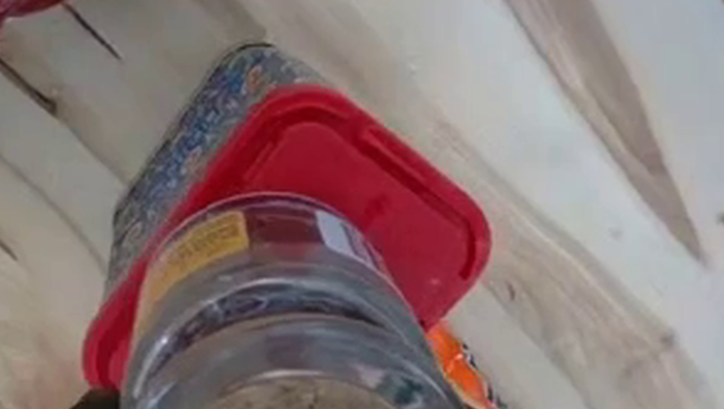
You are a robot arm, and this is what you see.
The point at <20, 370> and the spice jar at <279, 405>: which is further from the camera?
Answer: point at <20, 370>
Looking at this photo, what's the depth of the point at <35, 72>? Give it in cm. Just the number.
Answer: 18.9
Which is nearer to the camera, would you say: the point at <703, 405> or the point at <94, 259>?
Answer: point at <94, 259>
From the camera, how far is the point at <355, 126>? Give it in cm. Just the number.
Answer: 12.9
